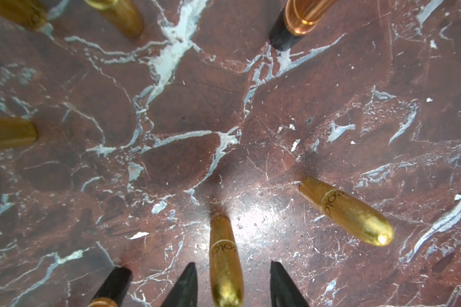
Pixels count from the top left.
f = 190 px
width of the gold lipstick located at 349,211? (Unit: centimeters) Number only.
1.8

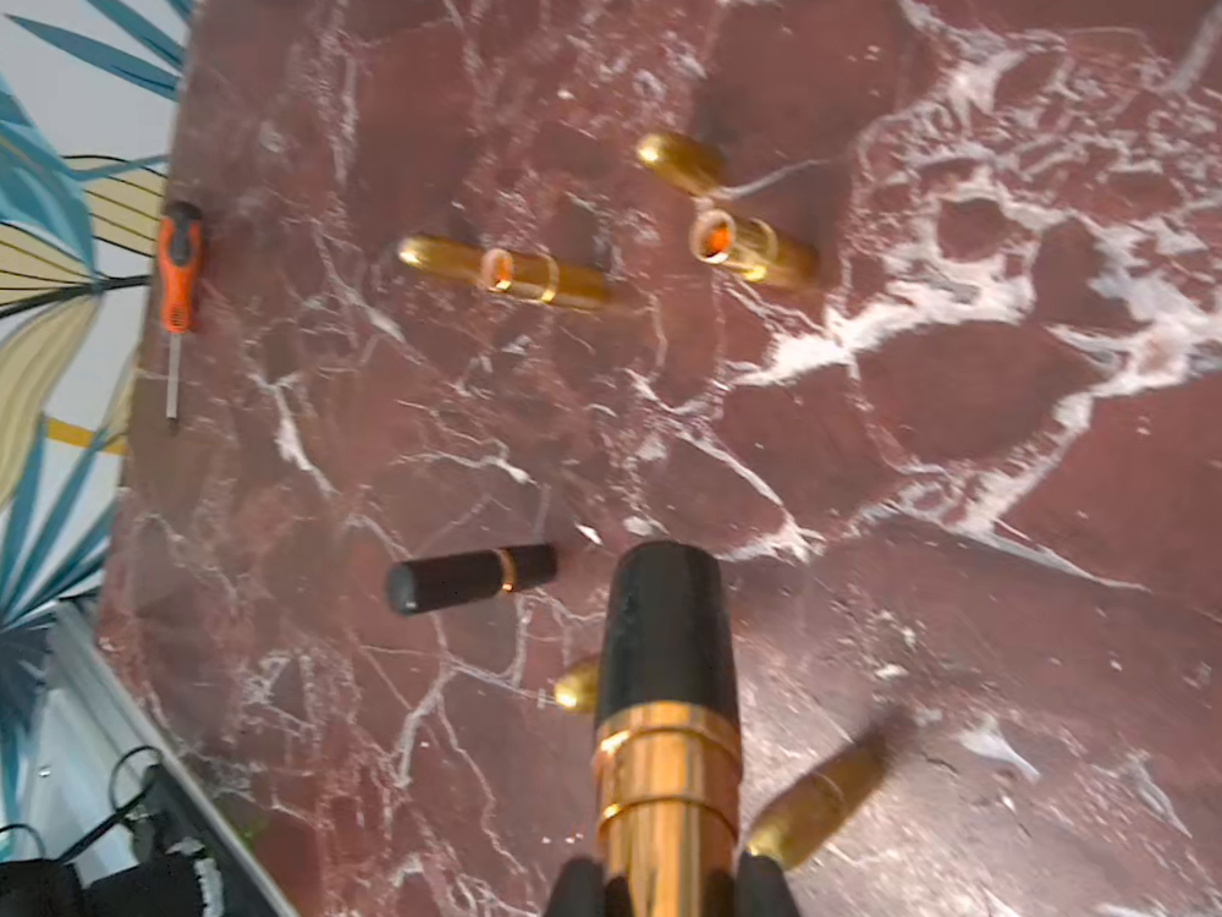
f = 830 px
width of the black cap located at 647,677? (Unit: centimeters) Number only.
1.8

